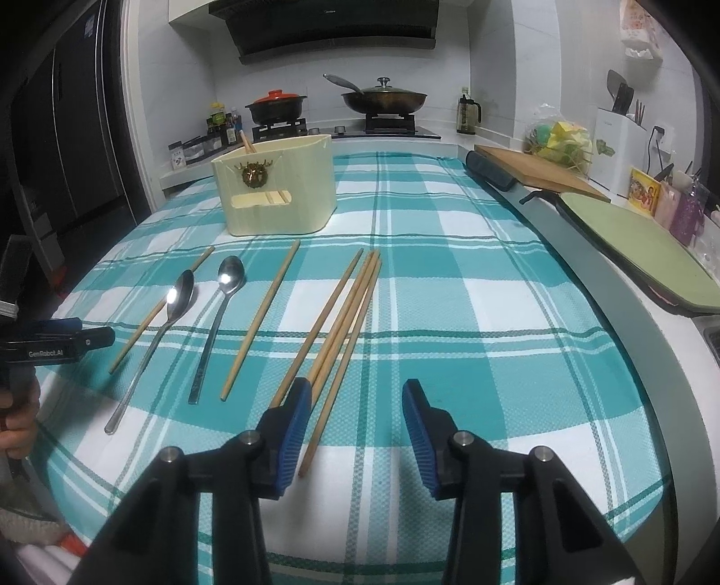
* **camera-to-spot at [488, 388] distance:** 17.9 centimeters
* **farther from viewpoint the spot at [385, 224] vs the spot at [246, 365]:** The spot at [385, 224]
* **3D distance between the spot at [328, 160] and the spot at [488, 388]:** 35.9 centimeters
